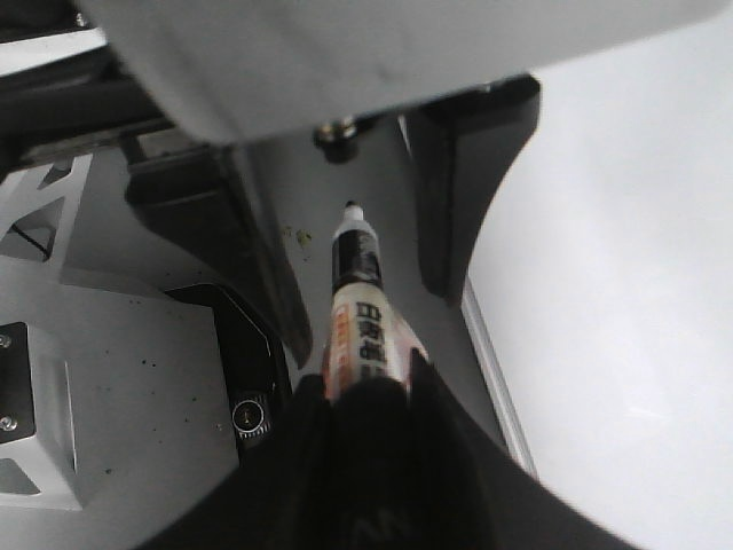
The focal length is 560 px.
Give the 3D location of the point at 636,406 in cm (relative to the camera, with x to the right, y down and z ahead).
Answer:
(17.1, 9.0, 35.5)

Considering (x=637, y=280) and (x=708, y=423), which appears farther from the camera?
(x=637, y=280)

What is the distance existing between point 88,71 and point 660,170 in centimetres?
32.2

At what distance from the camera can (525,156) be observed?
0.416 metres

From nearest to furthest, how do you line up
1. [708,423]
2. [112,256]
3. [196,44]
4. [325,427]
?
1. [196,44]
2. [325,427]
3. [708,423]
4. [112,256]

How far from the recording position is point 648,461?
1.148ft

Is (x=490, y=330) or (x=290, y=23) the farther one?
(x=490, y=330)

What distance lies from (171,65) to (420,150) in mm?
90

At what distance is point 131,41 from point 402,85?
0.109ft

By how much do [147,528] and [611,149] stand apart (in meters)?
0.575

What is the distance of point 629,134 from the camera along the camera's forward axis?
0.354m

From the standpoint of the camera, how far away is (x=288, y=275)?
0.164 meters

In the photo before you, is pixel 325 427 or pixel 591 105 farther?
pixel 591 105

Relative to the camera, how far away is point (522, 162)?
1.370ft

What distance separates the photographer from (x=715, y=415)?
31.8 cm

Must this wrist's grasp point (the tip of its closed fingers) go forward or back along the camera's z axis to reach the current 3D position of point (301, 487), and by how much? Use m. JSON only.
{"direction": "back", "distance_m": 0.043}

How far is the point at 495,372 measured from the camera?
443mm

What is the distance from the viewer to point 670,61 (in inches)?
13.12

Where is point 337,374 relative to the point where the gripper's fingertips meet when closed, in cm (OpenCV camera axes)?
(-0.8, -0.9, 0.1)

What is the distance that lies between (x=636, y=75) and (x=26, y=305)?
1.754 feet

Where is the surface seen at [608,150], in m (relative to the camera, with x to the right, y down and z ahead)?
(0.158, -0.071, 0.365)

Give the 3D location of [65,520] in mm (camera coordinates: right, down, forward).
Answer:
(-262, 228, 501)

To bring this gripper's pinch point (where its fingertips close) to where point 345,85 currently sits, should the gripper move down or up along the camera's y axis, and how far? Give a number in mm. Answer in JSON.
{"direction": "up", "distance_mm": 55}

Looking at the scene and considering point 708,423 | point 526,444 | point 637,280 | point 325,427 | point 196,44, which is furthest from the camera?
point 526,444

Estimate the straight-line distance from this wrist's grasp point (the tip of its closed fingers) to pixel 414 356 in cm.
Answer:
1.5

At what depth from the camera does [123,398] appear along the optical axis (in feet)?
2.055

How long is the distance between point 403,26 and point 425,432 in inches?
2.28
